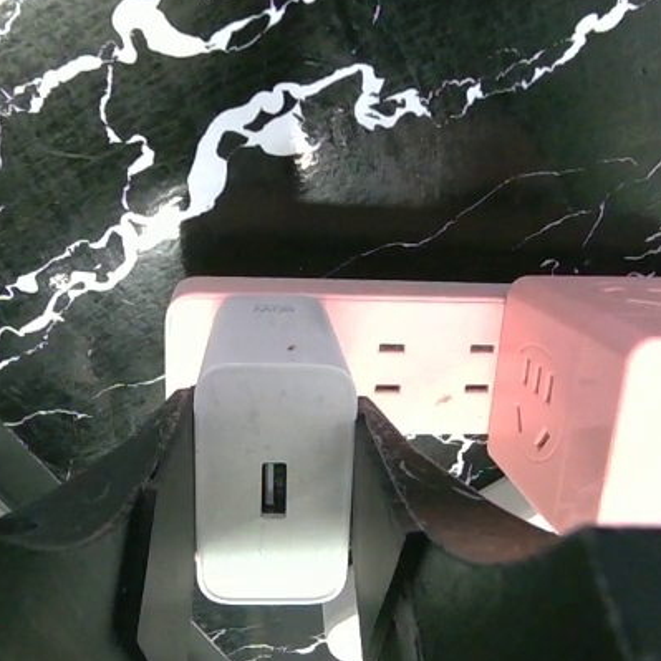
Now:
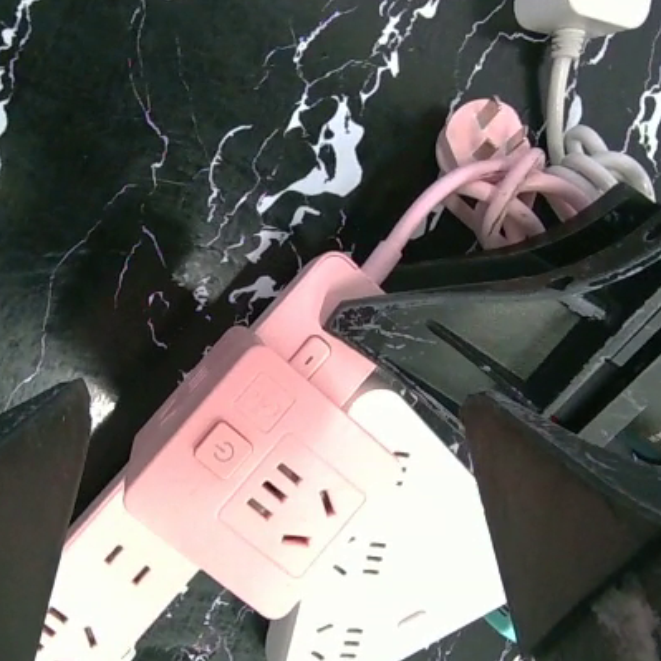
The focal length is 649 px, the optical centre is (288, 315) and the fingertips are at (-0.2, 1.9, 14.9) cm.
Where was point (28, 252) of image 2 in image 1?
[513, 145]
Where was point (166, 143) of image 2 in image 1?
out of view
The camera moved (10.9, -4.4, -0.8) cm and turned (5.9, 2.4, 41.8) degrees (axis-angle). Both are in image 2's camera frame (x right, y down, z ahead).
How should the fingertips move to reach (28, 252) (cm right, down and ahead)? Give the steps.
Match in image 1: (513, 145)
Lens distortion: small
Without the rotation = (513, 145) rotated by (-5.9, -2.4, -41.8) degrees = (339, 118)
Disparity in x = 339 − 28 = 311 px
Pixels from centre = 339 − 288 = 51 px
Depth = (focal length × move right − pixels from centre × move ahead) / disparity = (649 × 10.9 − 51 × (-0.8)) / 311 = (7074.1 − (-40.8)) / 311 = 7114.9 / 311 = 22.9 cm
Right of the camera = (x − centre x) × depth / focal length = (28 − 288) × 22.9 / 649 = -9.2 cm
Down from the camera = (y − centre y) × depth / focal length = (252 − 315) × 22.9 / 649 = -2.2 cm
From the fingertips = (right, down, depth) − fingertips = (-9.2, -2.2, 22.9) − (-0.2, 1.9, 14.9) = (-9.0, -4.1, 8.0) cm
Between the fingers? no
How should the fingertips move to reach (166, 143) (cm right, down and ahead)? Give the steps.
Match in image 1: out of view, so can't triangulate
Depth ≈ 23.8 cm
Right of the camera = (x − centre x) × depth / focal length = (166 − 288) × 23.8 / 649 = -4.5 cm
Down from the camera = (y − centre y) × depth / focal length = (143 − 315) × 23.8 / 649 = -6.3 cm
From the fingertips = (right, down, depth) − fingertips = (-4.5, -6.3, 23.8) − (-0.2, 1.9, 14.9) = (-4.3, -8.2, 8.9) cm
Between the fingers? no
